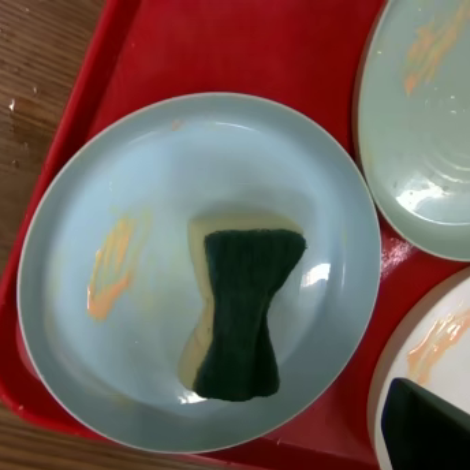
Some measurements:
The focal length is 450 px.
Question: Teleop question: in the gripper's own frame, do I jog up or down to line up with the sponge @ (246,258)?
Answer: down

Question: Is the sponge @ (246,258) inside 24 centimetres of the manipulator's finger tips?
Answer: yep

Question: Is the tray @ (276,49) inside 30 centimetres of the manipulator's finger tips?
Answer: yep

